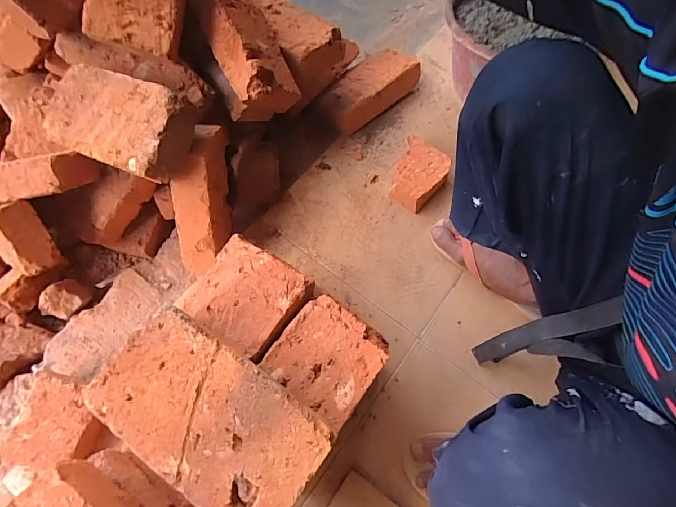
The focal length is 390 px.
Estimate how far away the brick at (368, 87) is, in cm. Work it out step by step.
Endpoints: (325, 122), (415, 56)
Real size ~ 21.5 cm
Size in the image = sqrt((415 - 325)**2 + (122 - 56)**2) = 112 px
Distance from the camera = focal length * real size / size in the image = 390 * 21.5 / 112 = 74.9 cm
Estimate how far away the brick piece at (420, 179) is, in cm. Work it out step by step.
Endpoints: (434, 147), (399, 204)
Real size ~ 11.8 cm
Size in the image = sqrt((434 - 399)**2 + (204 - 147)**2) = 67 px
Distance from the camera = focal length * real size / size in the image = 390 * 11.8 / 67 = 68.7 cm
